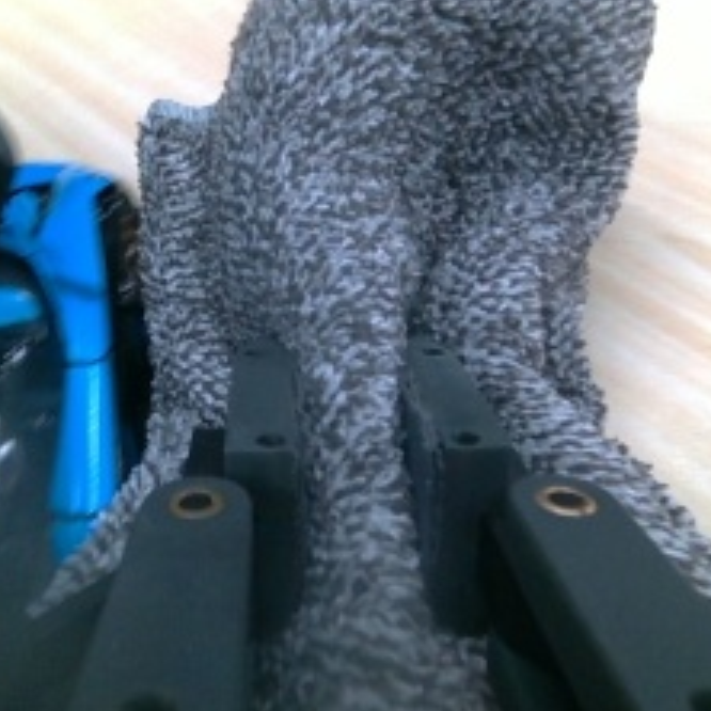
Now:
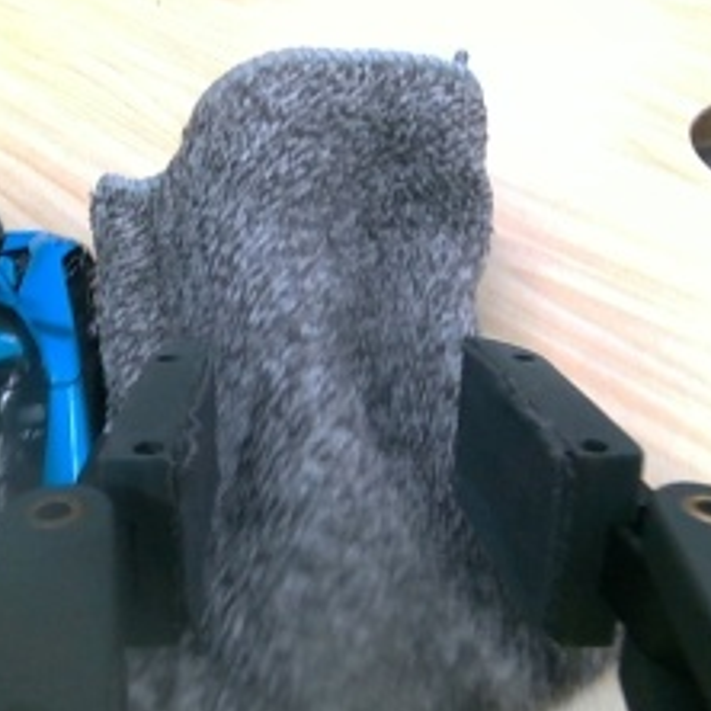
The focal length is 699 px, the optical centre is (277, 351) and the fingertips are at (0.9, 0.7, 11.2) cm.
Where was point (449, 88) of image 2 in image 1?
out of view
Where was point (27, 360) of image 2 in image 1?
[41, 327]
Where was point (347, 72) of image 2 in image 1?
out of view
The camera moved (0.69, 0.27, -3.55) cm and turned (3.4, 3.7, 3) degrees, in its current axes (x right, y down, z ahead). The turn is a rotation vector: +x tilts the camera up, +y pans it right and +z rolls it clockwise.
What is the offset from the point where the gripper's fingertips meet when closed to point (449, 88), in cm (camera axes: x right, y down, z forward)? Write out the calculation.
In image 1: out of view, so can't triangulate
Estimated depth ≈ 13.9 cm
Right of the camera = (x - centre x) · depth / focal length = (449 - 277) · 13.9 / 699 = 3.4 cm
Down from the camera = (y - centre y) · depth / focal length = (88 - 351) · 13.9 / 699 = -5.2 cm
From the fingertips = (right, down, depth) - fingertips = (3.4, -5.2, 13.9) - (0.9, 0.7, 11.2) = (2.5, -5.9, 2.7) cm
Would closing now pinch that exact spot? no
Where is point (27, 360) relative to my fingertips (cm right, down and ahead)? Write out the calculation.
In image 1: (41, 327)
Lens distortion: small
Corrected for the turn = (41, 327) rotated by (-3.4, -3.7, -3) degrees = (-10, 382)
Disparity in x = -10 - 27 = -37 px
Pixels from centre = -10 - 277 = -287 px
Depth = (focal length · move right - pixels from centre · move ahead) / disparity = (699 · 0.69 - (-287) · (-3.55)) / (-37) = (482.31 - 1018.85) / (-37) = -536.54 / (-37) = 14.5 cm
Right of the camera = (x - centre x) · depth / focal length = (27 - 277) · 14.5 / 699 = -5.2 cm
Down from the camera = (y - centre y) · depth / focal length = (360 - 351) · 14.5 / 699 = 0.2 cm
From the fingertips = (right, down, depth) - fingertips = (-5.2, 0.2, 14.5) - (0.9, 0.7, 11.2) = (-6.1, -0.5, 3.3) cm
Would closing now pinch that exact spot? no
